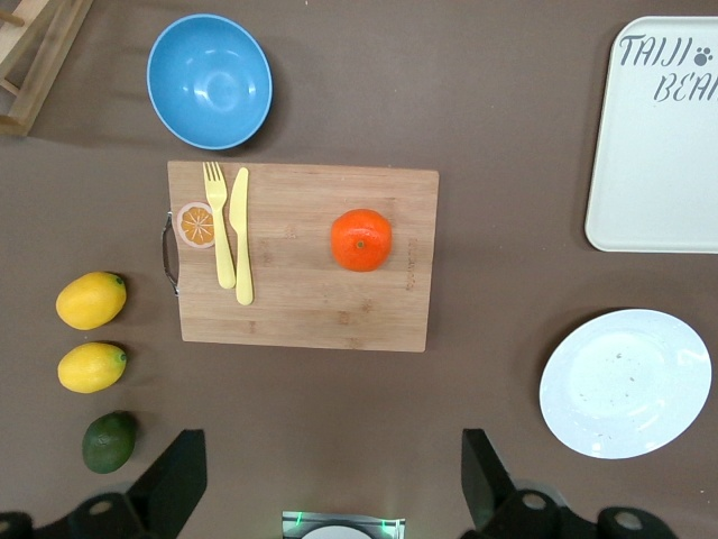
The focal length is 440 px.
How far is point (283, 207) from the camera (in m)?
0.533
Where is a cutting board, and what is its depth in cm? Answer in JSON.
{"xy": [312, 303], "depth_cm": 56.7}
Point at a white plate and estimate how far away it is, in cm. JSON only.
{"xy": [626, 381], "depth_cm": 59.9}
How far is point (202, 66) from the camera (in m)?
0.490
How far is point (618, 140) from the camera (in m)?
0.516
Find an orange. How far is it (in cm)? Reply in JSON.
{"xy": [360, 233], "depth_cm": 48.3}
